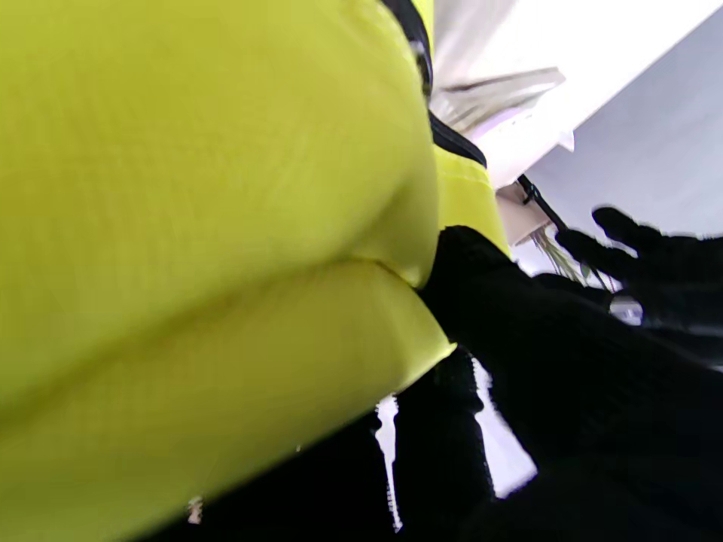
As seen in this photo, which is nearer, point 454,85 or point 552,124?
point 454,85

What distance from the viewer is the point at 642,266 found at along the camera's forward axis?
275 mm

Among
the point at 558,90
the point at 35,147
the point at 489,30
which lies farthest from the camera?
the point at 558,90

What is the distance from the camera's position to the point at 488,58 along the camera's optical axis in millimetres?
301

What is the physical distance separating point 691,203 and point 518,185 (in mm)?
354

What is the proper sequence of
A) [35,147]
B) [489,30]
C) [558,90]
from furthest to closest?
[558,90] > [489,30] > [35,147]

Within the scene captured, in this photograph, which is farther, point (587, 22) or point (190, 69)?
point (587, 22)

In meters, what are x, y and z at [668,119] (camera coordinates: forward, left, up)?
(0.819, -0.627, 0.310)

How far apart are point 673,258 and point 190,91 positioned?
302 millimetres

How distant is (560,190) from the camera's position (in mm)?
988

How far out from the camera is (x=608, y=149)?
2.951 ft

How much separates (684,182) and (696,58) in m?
0.236

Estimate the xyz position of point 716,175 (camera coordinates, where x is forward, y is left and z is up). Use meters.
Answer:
(0.798, -0.710, 0.192)

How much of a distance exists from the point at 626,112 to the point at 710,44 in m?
0.167

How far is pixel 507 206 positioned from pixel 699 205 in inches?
15.02

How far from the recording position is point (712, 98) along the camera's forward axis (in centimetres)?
76.8

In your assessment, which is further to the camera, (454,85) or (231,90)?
(454,85)

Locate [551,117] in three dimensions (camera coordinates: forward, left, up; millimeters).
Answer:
(567, -266, 215)

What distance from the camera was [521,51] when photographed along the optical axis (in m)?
0.324

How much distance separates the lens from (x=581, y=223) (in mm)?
981

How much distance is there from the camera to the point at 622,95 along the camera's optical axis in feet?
2.801

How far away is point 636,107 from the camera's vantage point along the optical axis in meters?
0.846

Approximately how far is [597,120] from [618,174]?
5.03 inches
